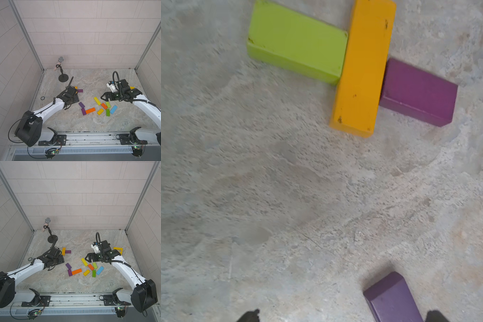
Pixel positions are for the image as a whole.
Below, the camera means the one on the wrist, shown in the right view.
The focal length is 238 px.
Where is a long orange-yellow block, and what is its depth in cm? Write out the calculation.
Location: (364, 62)
Edge pixels: (344, 58), (385, 66)
Size in pixels = √((385 - 344)² + (66 - 58)²) = 42 px
True size ≈ 2.9 cm
Depth = focal length · true size / size in pixels = 238 · 2.9 / 42 = 16.4 cm
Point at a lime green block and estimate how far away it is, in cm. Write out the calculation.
Location: (295, 44)
Edge pixels: (250, 25), (344, 57)
Size in pixels = √((344 - 250)² + (57 - 25)²) = 99 px
True size ≈ 5.9 cm
Depth = focal length · true size / size in pixels = 238 · 5.9 / 99 = 14.2 cm
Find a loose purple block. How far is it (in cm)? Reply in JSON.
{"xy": [396, 321], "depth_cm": 16.2}
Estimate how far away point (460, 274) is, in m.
0.191
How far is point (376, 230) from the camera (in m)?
0.174
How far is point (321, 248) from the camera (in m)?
0.163
